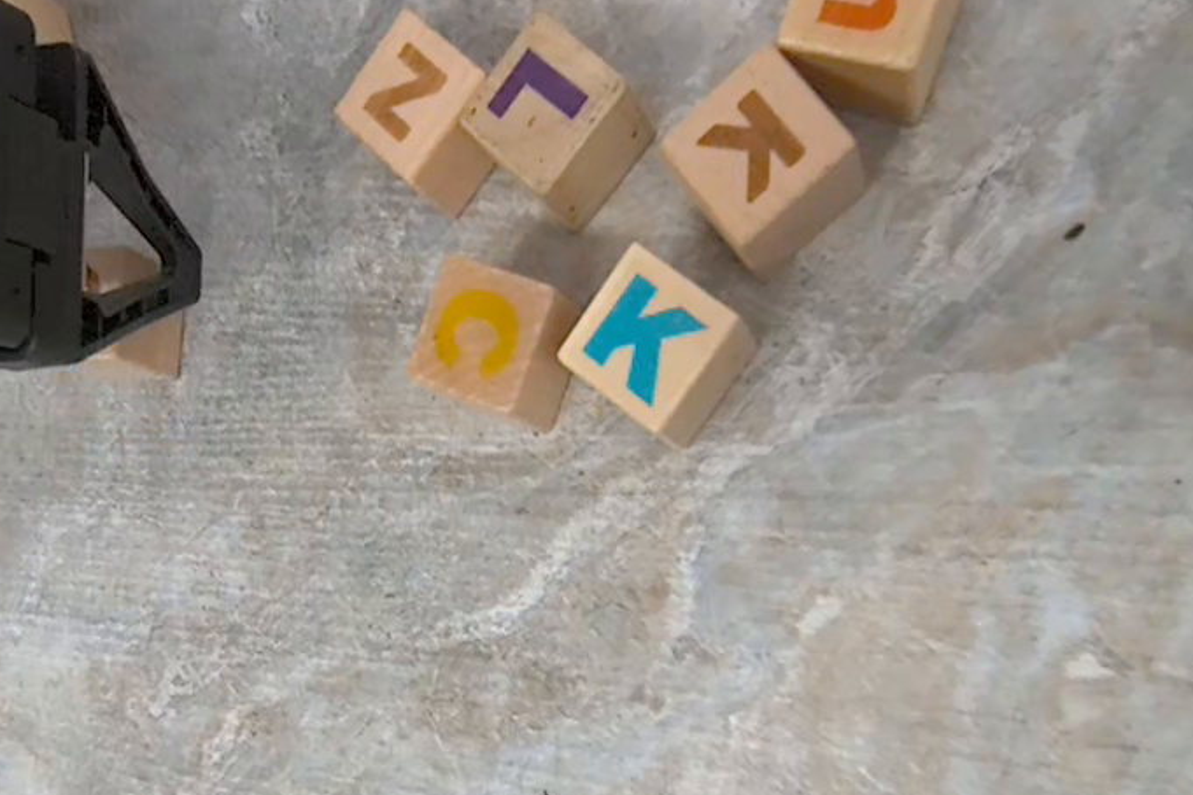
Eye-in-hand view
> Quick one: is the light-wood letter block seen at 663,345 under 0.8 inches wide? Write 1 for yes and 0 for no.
0
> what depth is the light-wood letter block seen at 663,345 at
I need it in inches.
Around 10.2 inches.
